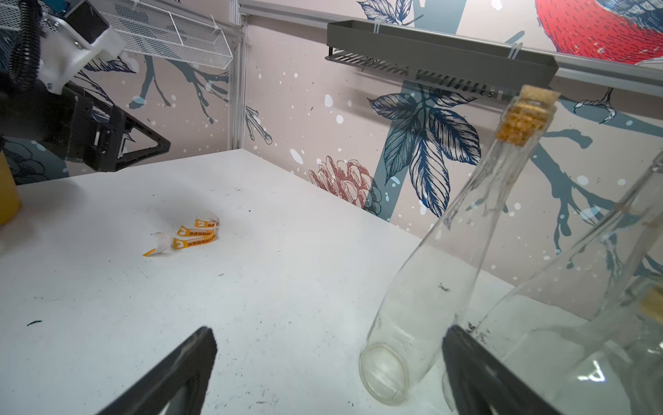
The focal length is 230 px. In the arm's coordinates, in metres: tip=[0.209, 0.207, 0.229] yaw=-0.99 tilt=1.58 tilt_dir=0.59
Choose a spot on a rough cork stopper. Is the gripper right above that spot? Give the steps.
Rough cork stopper: at (526, 118)
Where the gripper would land: below the picture
Gap right in the picture ≈ 0.115 m
Gap up in the picture ≈ 0.104 m
Picture right, in the arm's axes = (cos(yaw), sin(yaw)) = (cos(-0.99), sin(-0.99)) = (0.549, -0.836)
Picture up, in the arm's axes = (-sin(yaw), cos(yaw)) = (0.836, 0.549)
Move = gap right × picture right + gap up × picture up = 0.115 × (0.549, -0.836) + 0.104 × (0.836, 0.549) = (0.150, -0.039) m
Goal = tip + move = (0.209, 0.207) + (0.150, -0.039) = (0.359, 0.168) m
Distance to move = √(0.150² + (-0.039)²) = 0.155 m
Lined up (within 0.02 m)? 0.155 ≥ 0.02, so no
